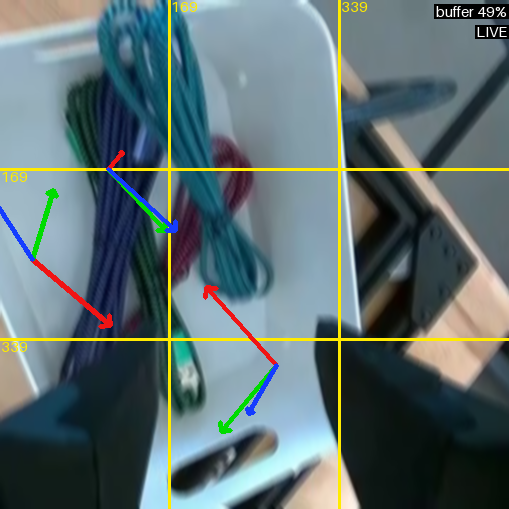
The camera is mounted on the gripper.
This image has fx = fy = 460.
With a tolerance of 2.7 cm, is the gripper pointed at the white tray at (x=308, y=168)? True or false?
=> false
